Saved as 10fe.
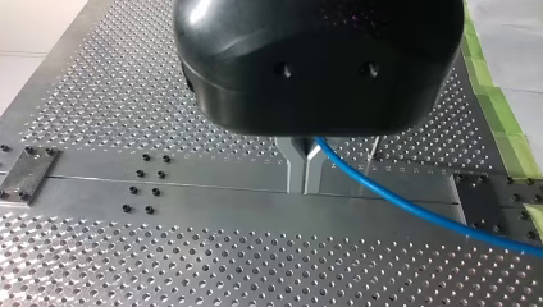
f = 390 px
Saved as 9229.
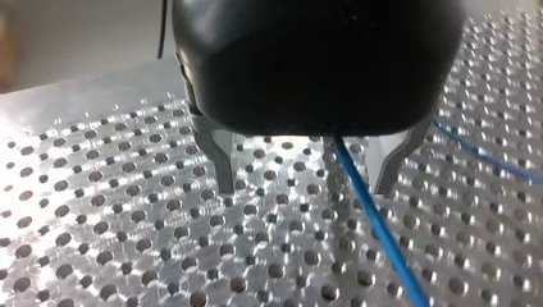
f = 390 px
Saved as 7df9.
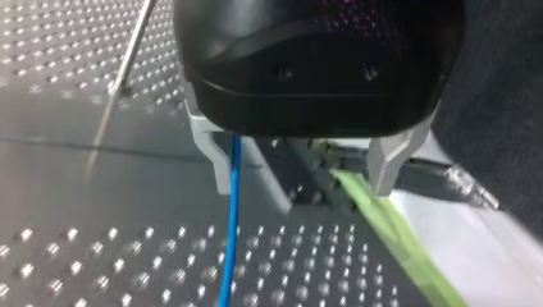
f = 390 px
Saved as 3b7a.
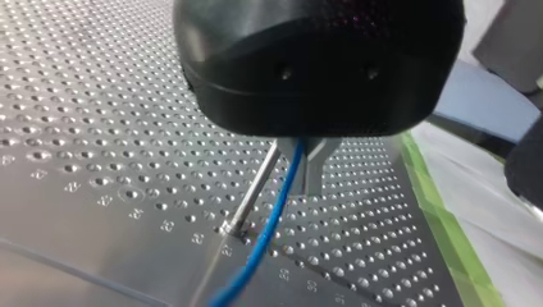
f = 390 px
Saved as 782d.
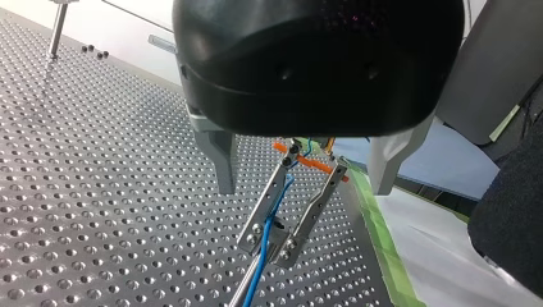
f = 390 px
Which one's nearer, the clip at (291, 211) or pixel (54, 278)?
pixel (54, 278)

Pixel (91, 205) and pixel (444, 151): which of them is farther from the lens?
pixel (444, 151)

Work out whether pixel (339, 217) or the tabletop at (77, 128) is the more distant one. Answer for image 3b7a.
pixel (339, 217)

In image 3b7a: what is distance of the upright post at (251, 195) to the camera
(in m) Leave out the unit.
0.251

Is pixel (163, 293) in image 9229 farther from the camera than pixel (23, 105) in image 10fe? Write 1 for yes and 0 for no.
0

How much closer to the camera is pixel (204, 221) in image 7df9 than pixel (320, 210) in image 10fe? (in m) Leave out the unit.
0.272

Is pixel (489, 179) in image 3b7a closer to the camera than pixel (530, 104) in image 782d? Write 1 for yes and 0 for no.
1

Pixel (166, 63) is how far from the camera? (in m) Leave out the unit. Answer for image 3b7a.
0.460

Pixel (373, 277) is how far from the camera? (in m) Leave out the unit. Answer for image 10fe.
0.464

